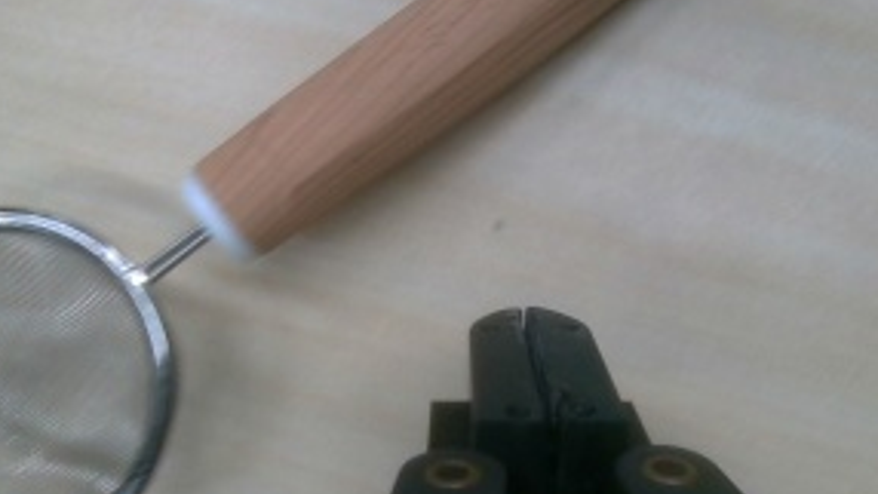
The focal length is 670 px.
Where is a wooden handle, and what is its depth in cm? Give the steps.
Pixel: (474, 35)
Edge pixels: (390, 19), (462, 118)
Apparent size = √((462 − 390)² + (118 − 19)²) = 122 px
Real size ≈ 2.4 cm
Distance = focal length × real size ÷ apparent size = 670 × 2.4 ÷ 122 = 13.2 cm
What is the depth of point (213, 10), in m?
0.15
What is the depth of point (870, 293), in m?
0.14
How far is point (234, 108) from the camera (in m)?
0.15
